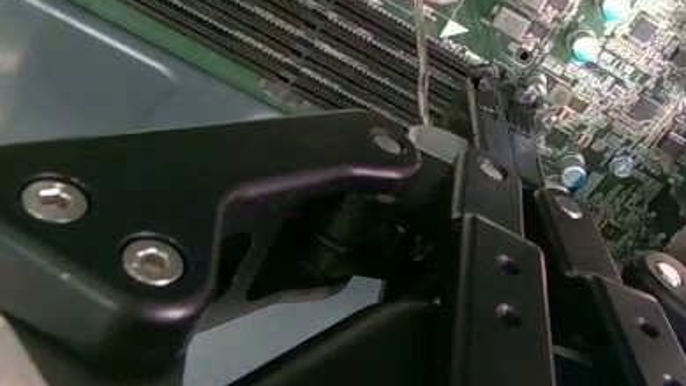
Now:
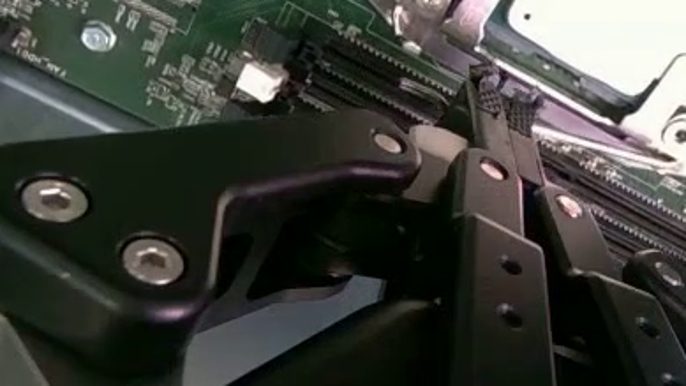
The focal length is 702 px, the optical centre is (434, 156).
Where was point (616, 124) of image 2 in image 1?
out of view
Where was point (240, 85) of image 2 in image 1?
out of view
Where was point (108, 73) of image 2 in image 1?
out of view
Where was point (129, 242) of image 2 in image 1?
on the gripper
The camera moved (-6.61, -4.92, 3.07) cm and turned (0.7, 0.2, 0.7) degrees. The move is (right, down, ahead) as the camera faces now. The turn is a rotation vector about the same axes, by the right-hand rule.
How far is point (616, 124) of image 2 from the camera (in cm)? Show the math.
Match in image 1: out of view, so can't triangulate
Depth: about 16.9 cm
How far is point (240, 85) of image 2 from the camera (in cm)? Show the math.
Match in image 1: out of view, so can't triangulate
Depth: about 15.4 cm
